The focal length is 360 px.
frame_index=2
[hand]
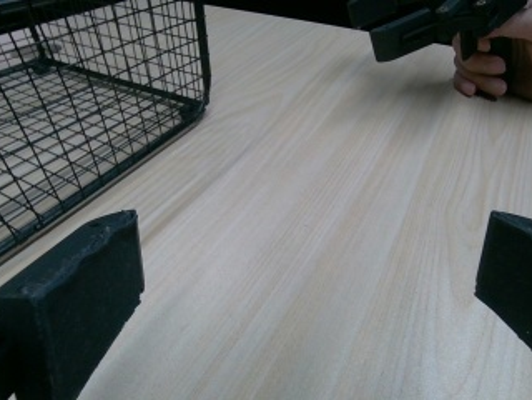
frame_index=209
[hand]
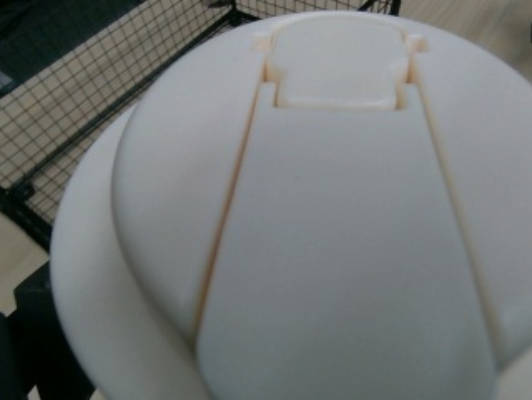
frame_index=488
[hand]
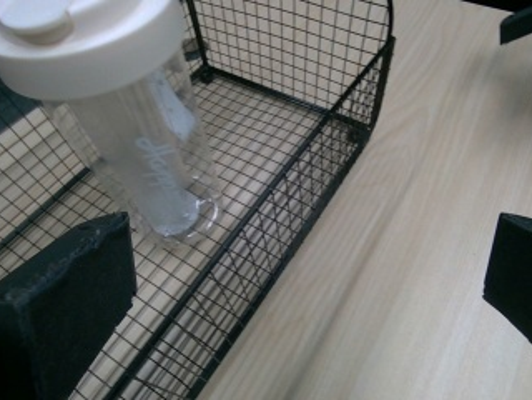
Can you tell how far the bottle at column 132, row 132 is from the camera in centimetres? 17.7
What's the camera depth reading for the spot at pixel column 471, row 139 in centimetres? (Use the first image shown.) 25.9
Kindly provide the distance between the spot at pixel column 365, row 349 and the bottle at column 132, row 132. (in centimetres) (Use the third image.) 19.5
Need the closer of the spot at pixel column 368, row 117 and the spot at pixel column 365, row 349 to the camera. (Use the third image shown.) spot at pixel column 365, row 349
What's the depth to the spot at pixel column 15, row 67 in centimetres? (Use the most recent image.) 14.0
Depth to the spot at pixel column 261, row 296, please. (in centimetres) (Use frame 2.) 16.4
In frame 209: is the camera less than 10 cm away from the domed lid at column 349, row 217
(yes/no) yes
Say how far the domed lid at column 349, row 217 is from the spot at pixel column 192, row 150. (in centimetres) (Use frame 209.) 3.0
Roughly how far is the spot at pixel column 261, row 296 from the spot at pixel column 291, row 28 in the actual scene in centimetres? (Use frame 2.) 39.0
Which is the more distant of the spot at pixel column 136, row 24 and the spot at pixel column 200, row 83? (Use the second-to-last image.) spot at pixel column 136, row 24
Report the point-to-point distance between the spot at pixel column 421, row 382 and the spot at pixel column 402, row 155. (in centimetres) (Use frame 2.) 15.3
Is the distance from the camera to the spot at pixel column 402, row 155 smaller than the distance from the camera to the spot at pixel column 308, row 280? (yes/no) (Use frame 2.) no
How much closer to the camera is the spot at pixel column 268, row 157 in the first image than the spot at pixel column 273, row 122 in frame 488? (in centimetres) 11.5
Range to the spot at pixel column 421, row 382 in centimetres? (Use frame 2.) 13.3
